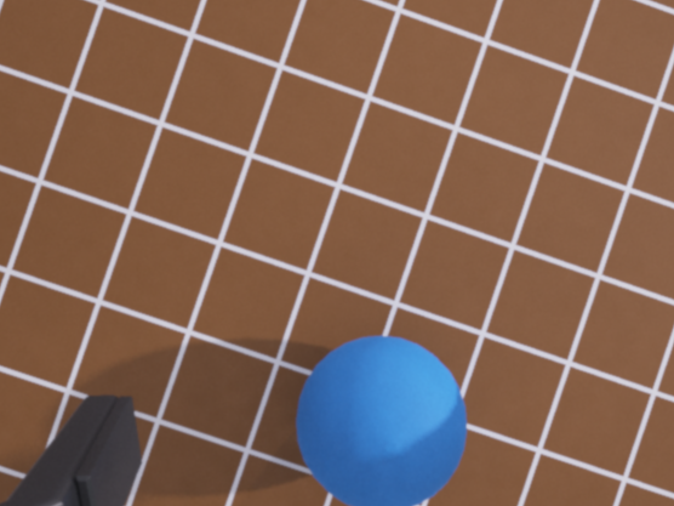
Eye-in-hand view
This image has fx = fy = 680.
Prompt: what is distance between the spot at pixel (352, 119) and the ball located at (381, 424)
Answer in centimetres. Return JSON.
Response: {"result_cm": 6}

Prompt: Quick one: depth of the ball located at (381, 424) in centimetres? Return JSON.
Response: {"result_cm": 11}

Prompt: Judging from the image, how far is the spot at pixel (203, 257) from the spot at pixel (78, 386) in centimetres? Return JSON.
Response: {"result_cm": 4}

Prompt: what is distance of the spot at pixel (233, 266) to the camera
Answer in centimetres. Return JSON.
Response: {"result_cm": 14}

Prompt: Where along the depth axis is the spot at pixel (86, 130), counting from the camera in centimetres? Return JSON.
Response: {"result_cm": 14}

Prompt: How far is the spot at pixel (143, 55) to the spot at pixel (601, 140) in centimetres? Return JSON.
Response: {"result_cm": 10}

